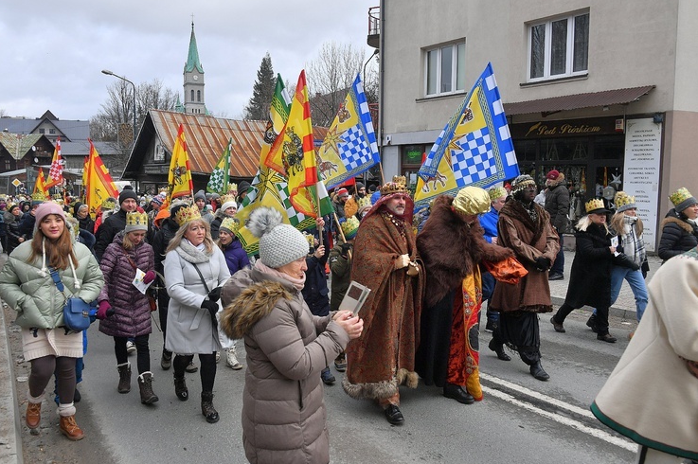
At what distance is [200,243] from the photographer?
507 centimetres

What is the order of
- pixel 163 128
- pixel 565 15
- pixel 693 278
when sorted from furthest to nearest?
1. pixel 163 128
2. pixel 565 15
3. pixel 693 278

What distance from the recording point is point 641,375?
2.61m

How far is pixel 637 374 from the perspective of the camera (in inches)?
103

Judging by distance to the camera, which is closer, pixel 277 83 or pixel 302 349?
pixel 302 349

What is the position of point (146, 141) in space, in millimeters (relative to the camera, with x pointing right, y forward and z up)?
(-10990, 30967, 4903)

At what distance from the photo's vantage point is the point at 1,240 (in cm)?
2099

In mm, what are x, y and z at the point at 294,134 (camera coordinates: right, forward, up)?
(-560, 5824, 989)

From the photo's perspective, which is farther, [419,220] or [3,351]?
[419,220]

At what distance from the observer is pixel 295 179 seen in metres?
5.71

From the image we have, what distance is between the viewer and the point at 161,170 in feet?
93.2

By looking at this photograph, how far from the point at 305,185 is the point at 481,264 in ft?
6.10

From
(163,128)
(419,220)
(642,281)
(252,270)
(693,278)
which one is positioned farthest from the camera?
(163,128)

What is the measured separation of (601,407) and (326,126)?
37266 mm

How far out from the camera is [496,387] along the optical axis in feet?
18.1

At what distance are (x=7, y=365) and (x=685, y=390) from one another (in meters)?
6.08

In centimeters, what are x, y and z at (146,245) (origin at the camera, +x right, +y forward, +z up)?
(-197, 555, -13)

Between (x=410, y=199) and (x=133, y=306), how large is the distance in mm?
2756

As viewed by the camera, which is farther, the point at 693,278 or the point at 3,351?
the point at 3,351

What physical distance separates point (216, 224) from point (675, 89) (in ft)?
35.6

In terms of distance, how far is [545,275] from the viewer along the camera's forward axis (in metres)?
5.82

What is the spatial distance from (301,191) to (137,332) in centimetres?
204

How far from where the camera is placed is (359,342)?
16.1ft
